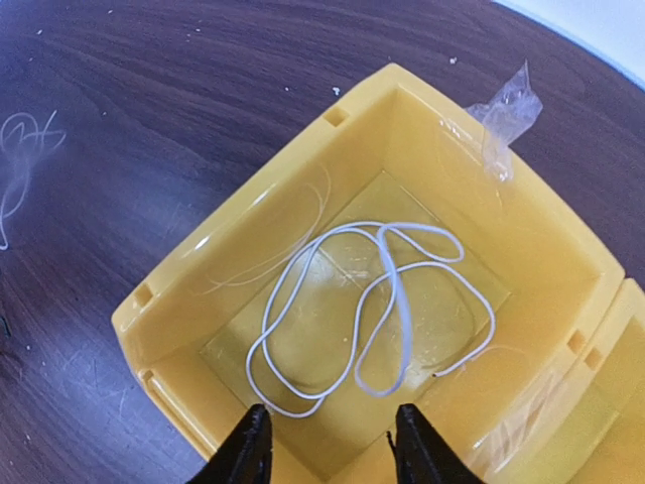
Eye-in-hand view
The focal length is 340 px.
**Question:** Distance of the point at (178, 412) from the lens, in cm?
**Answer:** 12.5

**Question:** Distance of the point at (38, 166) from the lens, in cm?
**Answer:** 21.5

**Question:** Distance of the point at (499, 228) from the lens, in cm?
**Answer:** 12.6

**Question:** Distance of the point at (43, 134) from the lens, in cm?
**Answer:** 22.2

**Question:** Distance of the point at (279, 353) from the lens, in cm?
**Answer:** 16.8

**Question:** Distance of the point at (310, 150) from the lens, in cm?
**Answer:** 10.8

